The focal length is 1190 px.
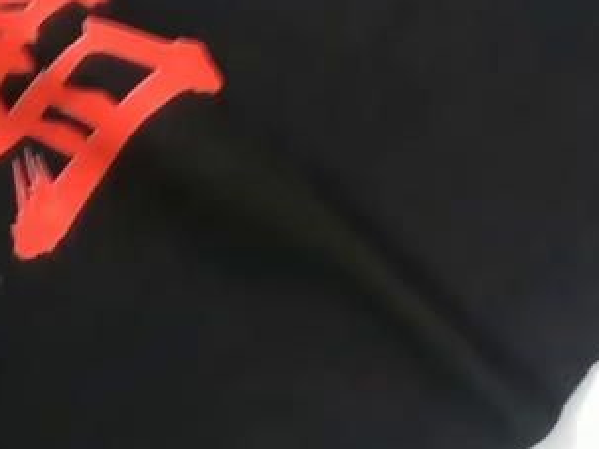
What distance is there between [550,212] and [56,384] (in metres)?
0.118

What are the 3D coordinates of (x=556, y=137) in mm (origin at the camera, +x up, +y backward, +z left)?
(19, -269, -56)

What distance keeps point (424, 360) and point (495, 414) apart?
0.020 m

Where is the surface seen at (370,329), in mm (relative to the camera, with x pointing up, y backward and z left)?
(-23, -270, -16)

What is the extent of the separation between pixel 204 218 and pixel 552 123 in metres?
0.080

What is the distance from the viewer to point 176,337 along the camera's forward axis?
10.65 inches

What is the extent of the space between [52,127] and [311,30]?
0.062 meters

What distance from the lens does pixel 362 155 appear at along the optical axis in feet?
0.878

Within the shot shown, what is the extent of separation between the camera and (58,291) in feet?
0.885

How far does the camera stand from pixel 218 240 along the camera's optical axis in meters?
0.268

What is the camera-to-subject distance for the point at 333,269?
269 millimetres

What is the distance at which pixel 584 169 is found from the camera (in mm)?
269

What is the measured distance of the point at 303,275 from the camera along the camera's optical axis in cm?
26.9

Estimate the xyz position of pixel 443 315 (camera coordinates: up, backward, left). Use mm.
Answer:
(-20, -270, -32)

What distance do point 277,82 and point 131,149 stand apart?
0.036 m

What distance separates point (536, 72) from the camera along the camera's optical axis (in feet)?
0.878

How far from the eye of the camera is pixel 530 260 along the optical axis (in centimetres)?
27.0

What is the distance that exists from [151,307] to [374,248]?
2.06 inches
